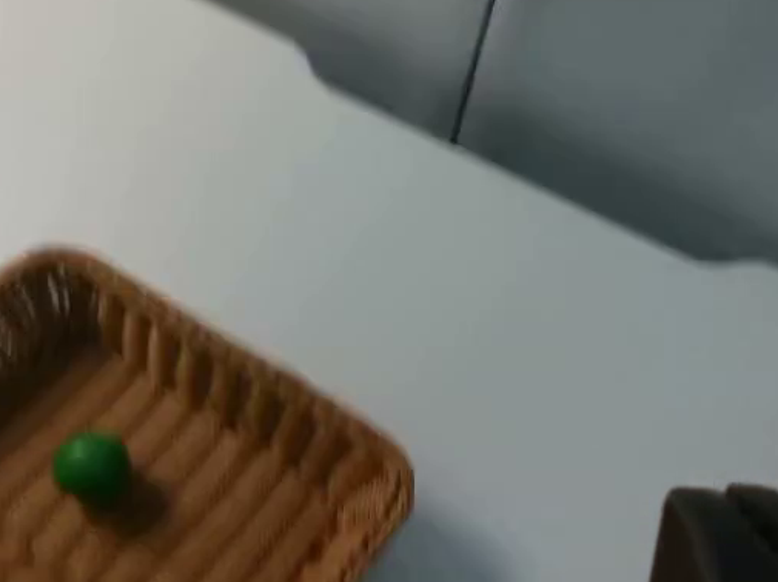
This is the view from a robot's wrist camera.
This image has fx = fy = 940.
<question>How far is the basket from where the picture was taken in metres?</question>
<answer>0.522</answer>
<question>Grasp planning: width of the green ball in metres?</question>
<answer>0.039</answer>
